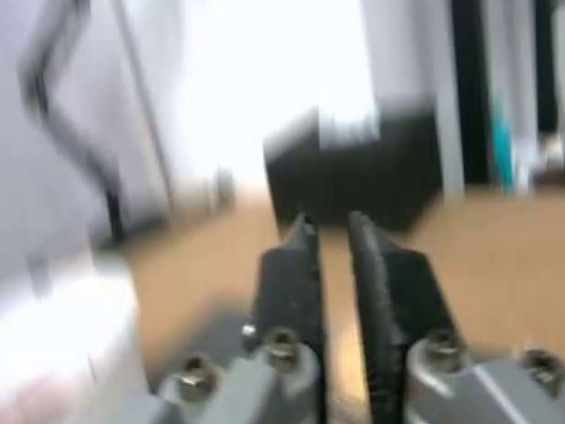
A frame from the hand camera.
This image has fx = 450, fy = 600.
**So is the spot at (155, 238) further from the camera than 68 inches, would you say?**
Nope

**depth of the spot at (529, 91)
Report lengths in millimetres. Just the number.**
1110

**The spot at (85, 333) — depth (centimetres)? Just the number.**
44.1

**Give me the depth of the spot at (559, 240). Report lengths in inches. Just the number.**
17.1

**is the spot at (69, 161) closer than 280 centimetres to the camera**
Yep

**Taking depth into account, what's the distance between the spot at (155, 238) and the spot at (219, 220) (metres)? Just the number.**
0.119

